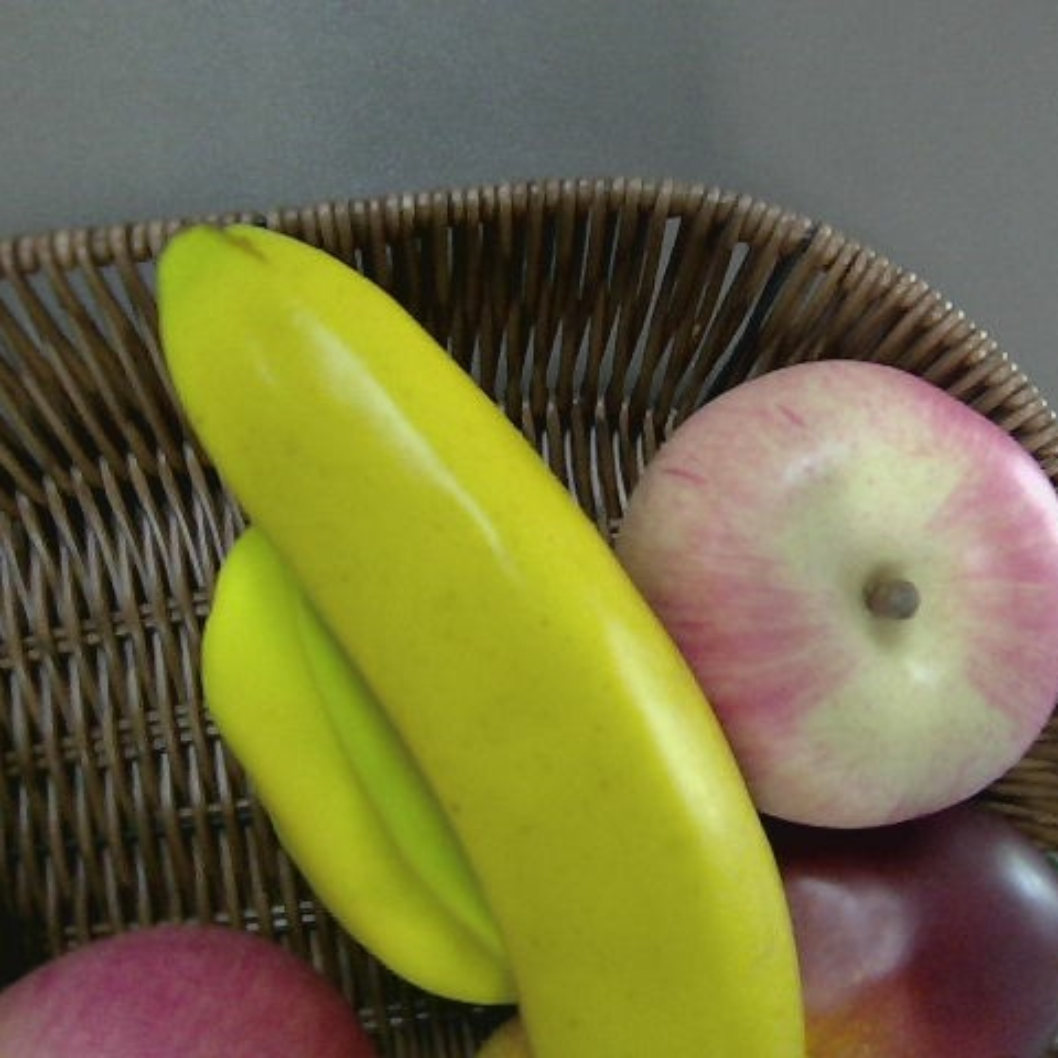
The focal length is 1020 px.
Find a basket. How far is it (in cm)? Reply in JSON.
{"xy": [554, 243], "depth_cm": 20.8}
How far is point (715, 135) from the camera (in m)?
0.25
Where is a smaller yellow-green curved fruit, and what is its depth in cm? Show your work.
Pixel: (325, 772)
Edge pixels: (220, 593), (465, 1002)
Size in the image = sqrt((465 - 220)**2 + (1002 - 593)**2) = 477 px
Real size ~ 8.2 cm
Distance from the camera = focal length * real size / size in the image = 1020 * 8.2 / 477 = 17.5 cm
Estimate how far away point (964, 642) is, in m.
0.17
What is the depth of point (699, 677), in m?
0.17
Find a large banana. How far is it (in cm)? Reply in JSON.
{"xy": [486, 662], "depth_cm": 13.7}
